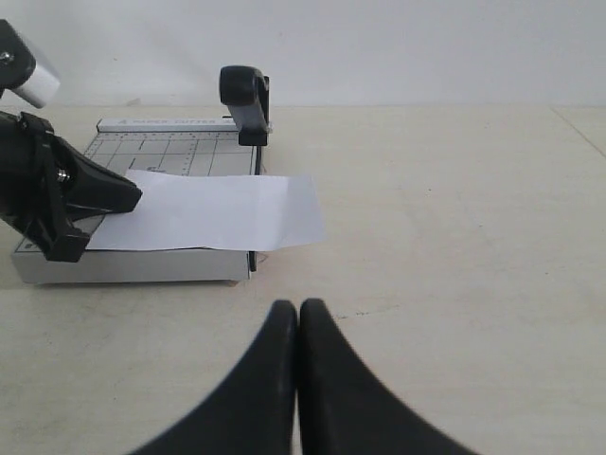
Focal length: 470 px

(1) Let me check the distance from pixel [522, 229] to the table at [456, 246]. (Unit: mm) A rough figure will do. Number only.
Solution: 73
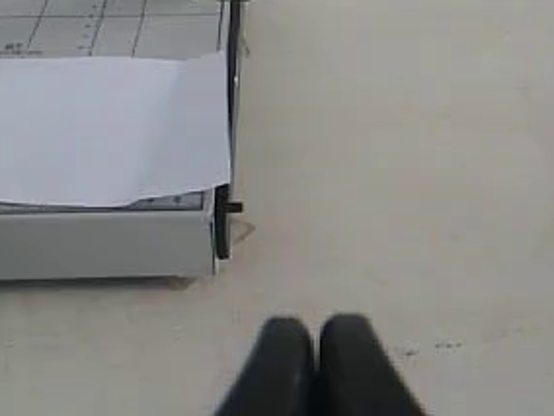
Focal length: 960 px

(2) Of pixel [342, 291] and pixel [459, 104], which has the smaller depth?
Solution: pixel [342, 291]
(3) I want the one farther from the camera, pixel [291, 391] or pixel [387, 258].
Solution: pixel [387, 258]
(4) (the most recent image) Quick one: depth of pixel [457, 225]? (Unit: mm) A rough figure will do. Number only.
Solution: 412
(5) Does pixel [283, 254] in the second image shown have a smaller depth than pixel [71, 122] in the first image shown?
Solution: Yes
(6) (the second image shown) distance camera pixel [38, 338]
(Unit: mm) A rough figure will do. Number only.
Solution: 371
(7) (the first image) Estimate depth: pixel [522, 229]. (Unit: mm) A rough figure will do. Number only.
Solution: 442
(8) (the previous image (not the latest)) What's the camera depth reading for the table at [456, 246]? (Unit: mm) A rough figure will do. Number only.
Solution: 422
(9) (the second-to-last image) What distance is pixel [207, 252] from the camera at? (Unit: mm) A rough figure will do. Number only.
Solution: 359
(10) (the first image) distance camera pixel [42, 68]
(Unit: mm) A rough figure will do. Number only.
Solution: 280
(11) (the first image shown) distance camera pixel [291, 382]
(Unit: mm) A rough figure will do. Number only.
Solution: 84
